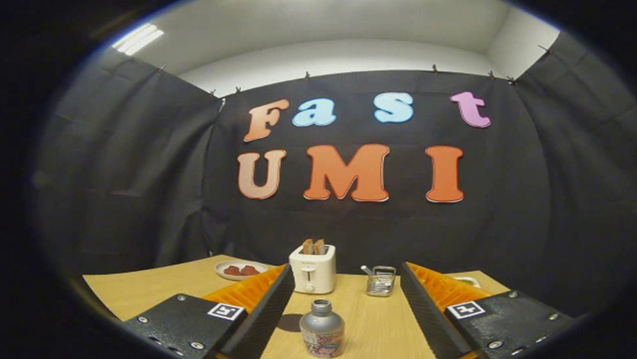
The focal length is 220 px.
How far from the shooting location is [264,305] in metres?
0.089

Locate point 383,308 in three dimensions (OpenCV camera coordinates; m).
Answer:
(0.175, 0.417, 0.487)

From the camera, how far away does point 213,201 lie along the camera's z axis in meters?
1.140

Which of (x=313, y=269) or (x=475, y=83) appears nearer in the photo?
(x=313, y=269)

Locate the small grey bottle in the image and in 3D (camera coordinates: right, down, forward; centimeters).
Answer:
[321, 329], at (-0.5, 27.9, 27.2)

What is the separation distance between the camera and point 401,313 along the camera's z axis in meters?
0.441

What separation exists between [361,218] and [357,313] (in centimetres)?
48.0

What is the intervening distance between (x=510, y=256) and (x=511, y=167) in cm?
49.7

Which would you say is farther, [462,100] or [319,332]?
[462,100]

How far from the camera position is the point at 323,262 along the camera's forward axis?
605mm

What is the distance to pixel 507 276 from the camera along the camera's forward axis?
2.047 feet

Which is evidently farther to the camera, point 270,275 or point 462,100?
point 462,100

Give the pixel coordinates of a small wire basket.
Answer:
(381, 281)

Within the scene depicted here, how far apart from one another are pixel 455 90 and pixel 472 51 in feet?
4.688

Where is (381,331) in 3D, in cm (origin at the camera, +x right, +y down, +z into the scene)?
(13.4, 40.4, 36.6)

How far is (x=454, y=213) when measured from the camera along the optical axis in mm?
778

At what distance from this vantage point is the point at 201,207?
1.137 m

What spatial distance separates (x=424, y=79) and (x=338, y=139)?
605 millimetres

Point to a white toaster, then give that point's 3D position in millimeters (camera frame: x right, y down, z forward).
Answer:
(313, 268), at (-22, 308, 604)

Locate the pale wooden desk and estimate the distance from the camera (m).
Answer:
(386, 343), 0.309 m

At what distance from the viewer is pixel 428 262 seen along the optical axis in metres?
0.772

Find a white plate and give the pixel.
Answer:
(240, 265)
